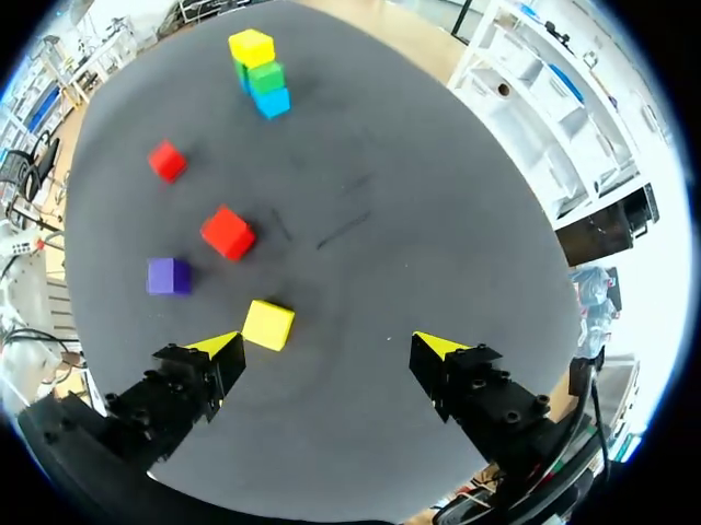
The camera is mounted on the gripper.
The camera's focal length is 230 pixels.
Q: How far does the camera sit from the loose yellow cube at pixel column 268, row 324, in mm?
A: 151
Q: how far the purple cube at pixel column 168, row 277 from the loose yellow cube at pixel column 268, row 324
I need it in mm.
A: 95
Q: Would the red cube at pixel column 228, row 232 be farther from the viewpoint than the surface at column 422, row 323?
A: No.
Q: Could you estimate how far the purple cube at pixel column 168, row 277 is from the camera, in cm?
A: 15.2
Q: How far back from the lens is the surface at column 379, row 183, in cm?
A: 21.7
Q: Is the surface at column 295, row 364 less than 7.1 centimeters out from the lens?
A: No.
